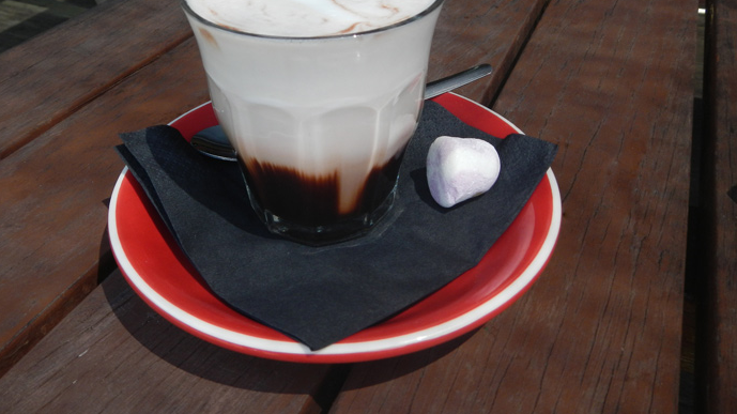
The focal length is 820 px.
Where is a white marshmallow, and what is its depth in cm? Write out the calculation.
Pixel: (460, 169)
Edge pixels: (429, 182), (496, 154)
Size in pixels = √((496 - 429)² + (182 - 154)²) = 73 px
Physical size ≈ 2.5 cm
Depth = focal length · physical size / size in pixels = 820 · 2.5 / 73 = 28.1 cm
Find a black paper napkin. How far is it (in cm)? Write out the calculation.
Pixel: (338, 269)
Edge pixels: (174, 236), (511, 220)
Size in pixels = √((511 - 174)² + (236 - 220)²) = 337 px
Physical size ≈ 11.3 cm
Depth = focal length · physical size / size in pixels = 820 · 11.3 / 337 = 27.5 cm
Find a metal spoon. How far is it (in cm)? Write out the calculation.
Pixel: (432, 90)
Edge pixels: (195, 148), (490, 71)
Size in pixels = √((490 - 195)² + (148 - 71)²) = 305 px
Physical size ≈ 12.1 cm
Depth = focal length · physical size / size in pixels = 820 · 12.1 / 305 = 32.5 cm
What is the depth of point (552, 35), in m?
0.426
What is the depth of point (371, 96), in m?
0.260
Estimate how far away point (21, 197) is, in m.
0.316
